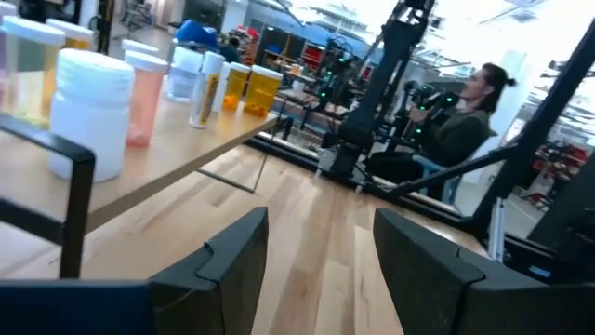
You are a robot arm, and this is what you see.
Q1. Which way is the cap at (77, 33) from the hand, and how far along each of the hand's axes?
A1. 6.5 inches to the left / 2.9 inches up / 5.1 inches forward.

